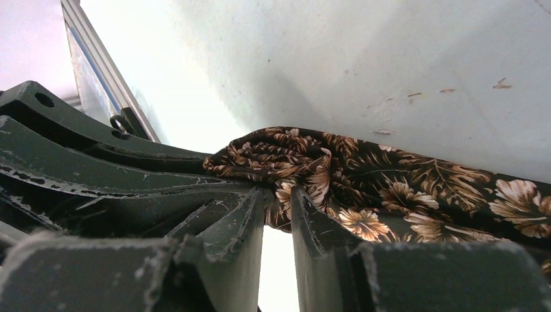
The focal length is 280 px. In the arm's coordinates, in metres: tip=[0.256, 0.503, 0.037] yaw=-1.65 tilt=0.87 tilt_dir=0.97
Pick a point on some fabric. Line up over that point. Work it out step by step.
Fabric: at (400, 196)
Spot straight below the gripper: (276, 189)
Error right in the picture ≈ 0.056 m
Error up in the picture ≈ 0.014 m, after correcting for the viewing angle (in raw pixels, the point is below the landing spot)
Picture right, in the arm's axes = (cos(yaw), sin(yaw)) = (cos(-1.65), sin(-1.65)) = (-0.079, -0.997)
Picture up, in the arm's axes = (-sin(yaw), cos(yaw)) = (0.997, -0.079)
Move = error right × picture right + error up × picture up = 0.056 × (-0.079, -0.997) + 0.014 × (0.997, -0.079) = (0.010, -0.057) m
New position = tip + move = (0.256, 0.503) + (0.010, -0.057) = (0.266, 0.446) m
Length of the move = √(0.010² + (-0.057)²) = 0.058 m
Lined up before moving (within 0.02 m)? 0.058 ≥ 0.02, so no
